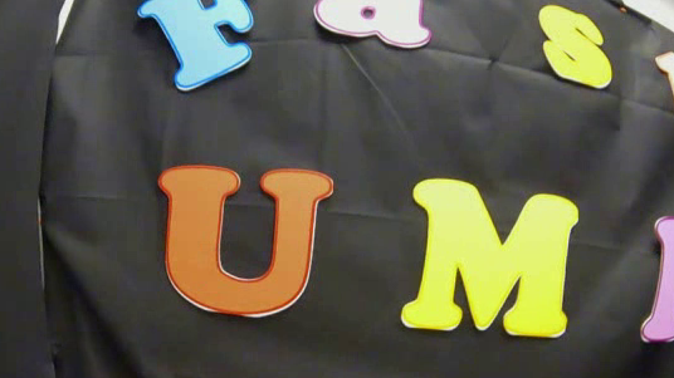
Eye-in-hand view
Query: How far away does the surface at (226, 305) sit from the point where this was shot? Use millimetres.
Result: 662
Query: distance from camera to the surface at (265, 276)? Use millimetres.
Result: 674
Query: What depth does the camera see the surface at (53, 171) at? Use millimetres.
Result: 660
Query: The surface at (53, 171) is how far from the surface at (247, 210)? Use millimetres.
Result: 410
